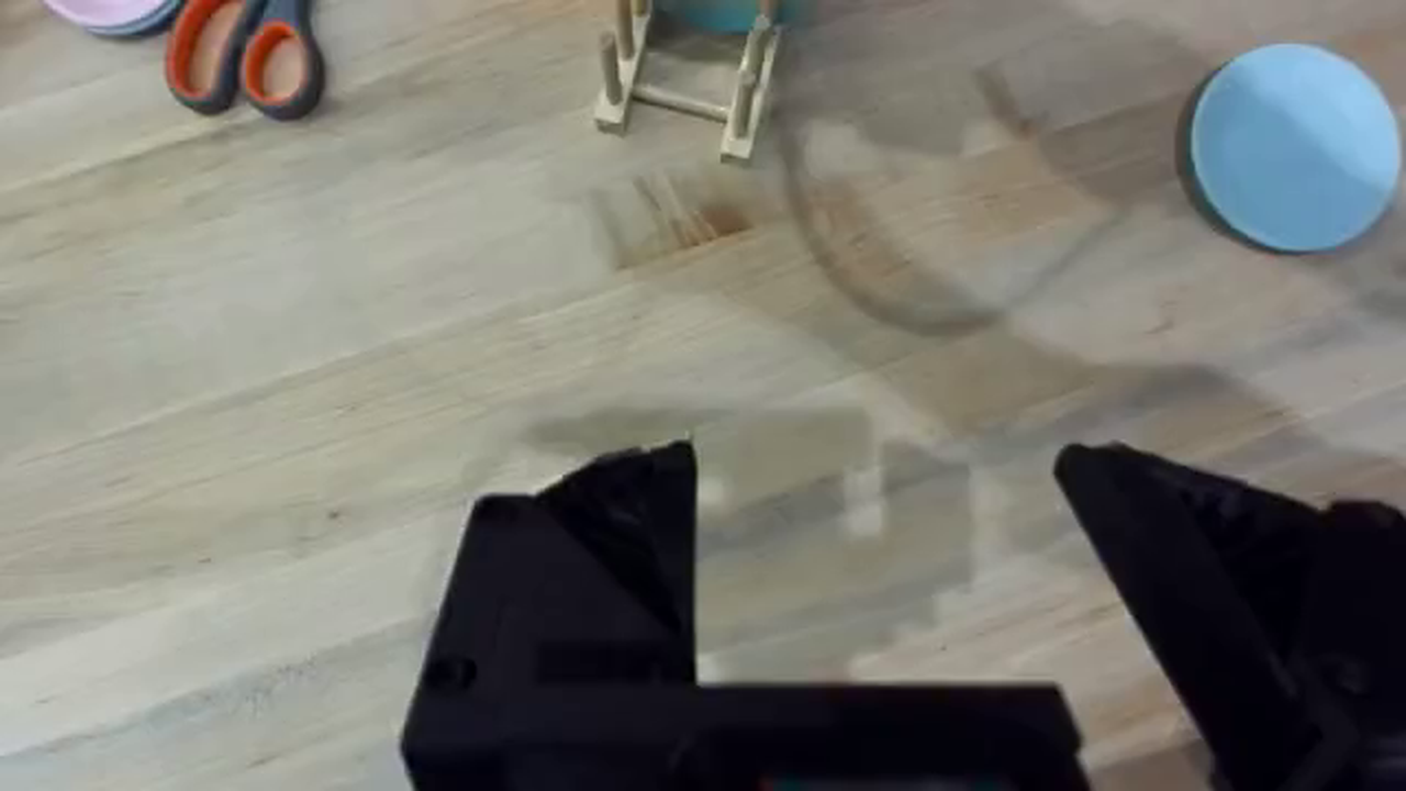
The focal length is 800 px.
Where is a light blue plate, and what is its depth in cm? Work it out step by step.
Location: (1297, 139)
Opposite edges: (1296, 45), (1296, 251)
Apparent size = 251 - 45 = 206 px
Actual size ≈ 11.3 cm
Depth = focal length * actual size / apparent size = 800 * 11.3 / 206 = 43.9 cm
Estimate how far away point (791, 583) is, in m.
0.414
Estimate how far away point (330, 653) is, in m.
0.405
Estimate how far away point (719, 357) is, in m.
0.421
